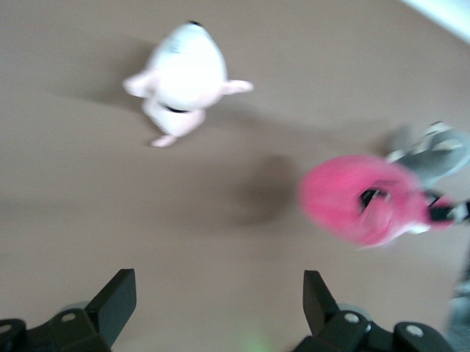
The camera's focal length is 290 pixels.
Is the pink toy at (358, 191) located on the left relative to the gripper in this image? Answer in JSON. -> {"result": false}
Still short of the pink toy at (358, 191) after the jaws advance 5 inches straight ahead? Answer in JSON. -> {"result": true}
